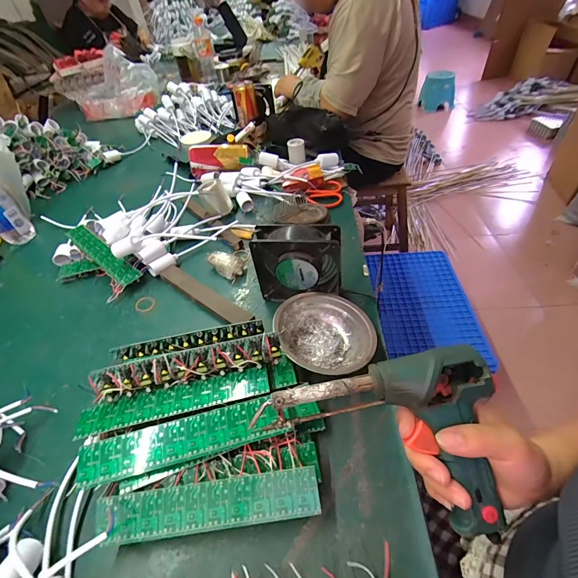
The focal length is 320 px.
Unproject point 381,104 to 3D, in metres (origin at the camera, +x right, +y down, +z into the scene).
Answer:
(0.294, -0.590, 1.034)

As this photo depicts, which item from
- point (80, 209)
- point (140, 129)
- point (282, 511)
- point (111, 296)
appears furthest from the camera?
point (140, 129)

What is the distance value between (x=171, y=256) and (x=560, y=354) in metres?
1.457

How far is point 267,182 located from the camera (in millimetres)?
723

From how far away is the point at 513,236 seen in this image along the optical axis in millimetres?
1701

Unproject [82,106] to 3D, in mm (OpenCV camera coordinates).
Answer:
(-820, -727, 1289)

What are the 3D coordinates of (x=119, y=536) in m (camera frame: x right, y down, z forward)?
(-0.152, 0.222, 0.290)

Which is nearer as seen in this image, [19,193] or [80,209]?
[19,193]

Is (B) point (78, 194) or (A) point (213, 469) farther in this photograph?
(B) point (78, 194)

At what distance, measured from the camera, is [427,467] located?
25.5cm

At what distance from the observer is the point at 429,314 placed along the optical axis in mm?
1058

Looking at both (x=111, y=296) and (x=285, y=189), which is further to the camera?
(x=285, y=189)

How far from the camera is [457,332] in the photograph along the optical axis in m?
0.999

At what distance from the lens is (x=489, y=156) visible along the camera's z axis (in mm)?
2288

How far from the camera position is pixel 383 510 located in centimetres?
31.0

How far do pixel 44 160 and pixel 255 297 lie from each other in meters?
0.782

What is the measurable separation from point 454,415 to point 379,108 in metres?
1.050

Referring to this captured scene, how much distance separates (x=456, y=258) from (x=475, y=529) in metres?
1.596

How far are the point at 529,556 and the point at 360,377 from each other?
22.0cm

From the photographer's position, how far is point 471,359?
0.830 feet

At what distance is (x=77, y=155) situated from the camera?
0.918m

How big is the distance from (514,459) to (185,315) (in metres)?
0.430

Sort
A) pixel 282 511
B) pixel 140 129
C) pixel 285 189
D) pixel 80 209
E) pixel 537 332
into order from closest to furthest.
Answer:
pixel 282 511 → pixel 285 189 → pixel 80 209 → pixel 140 129 → pixel 537 332
